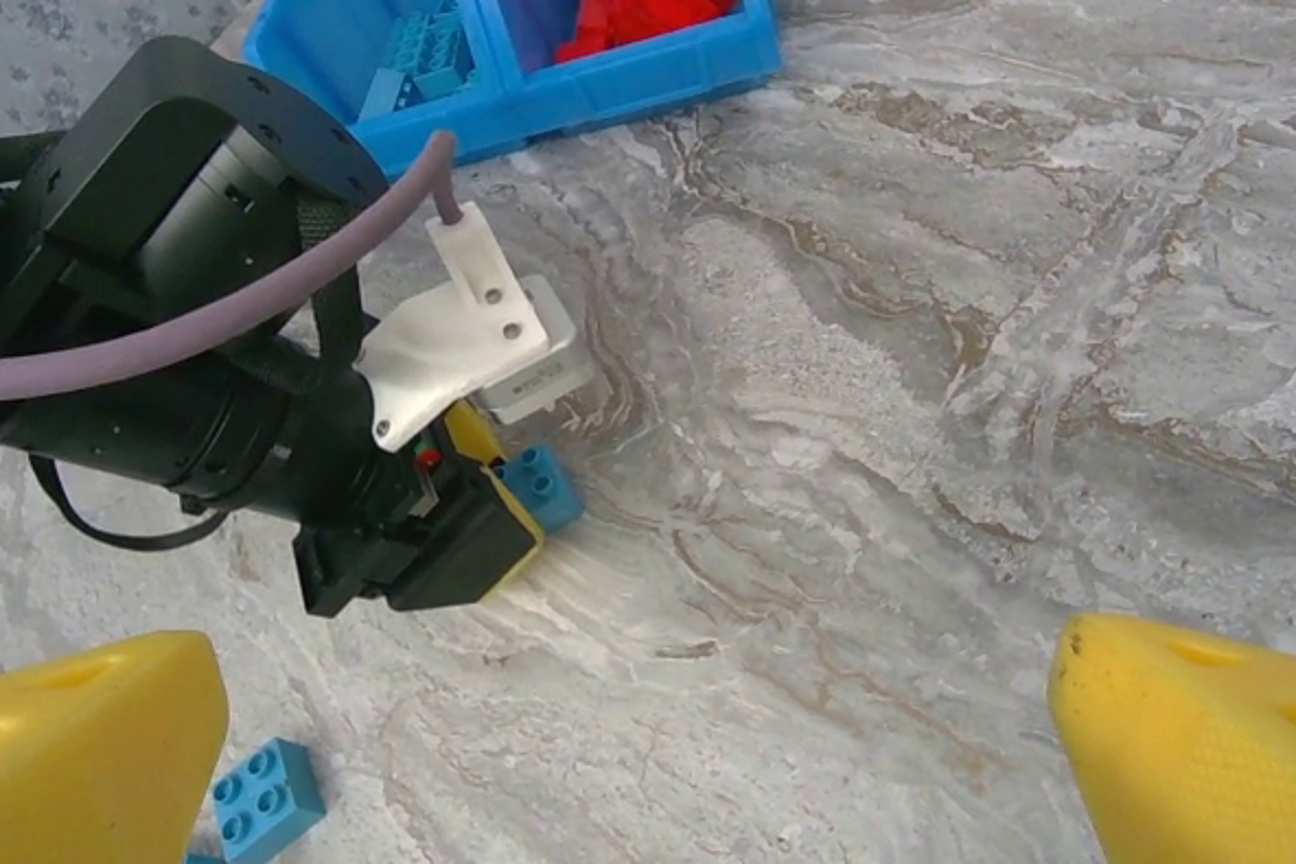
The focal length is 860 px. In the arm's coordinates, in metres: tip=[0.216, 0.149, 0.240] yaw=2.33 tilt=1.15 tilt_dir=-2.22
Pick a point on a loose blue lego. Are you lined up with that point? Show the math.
Loose blue lego: pixel (263, 801)
Spot straight below the gripper: below the picture
Error right in the picture: about -0.225 m
Error up in the picture: about 0.037 m
Picture right, in the arm's axes = (cos(yaw), sin(yaw)) = (cos(2.33), sin(2.33)) = (-0.688, 0.725)
Picture up, in the arm's axes = (-sin(yaw), cos(yaw)) = (-0.725, -0.688)
Move = error right * picture right + error up * picture up = -0.225 * (-0.688, 0.725) + 0.037 * (-0.725, -0.688) = (0.128, -0.189) m
New position = tip + move = (0.216, 0.149) + (0.128, -0.189) = (0.344, -0.040) m
Length of the move = sqrt(0.128^2 + (-0.189)^2) = 0.228 m
Lined up (within 0.02 m)? 0.228 >= 0.02, so no
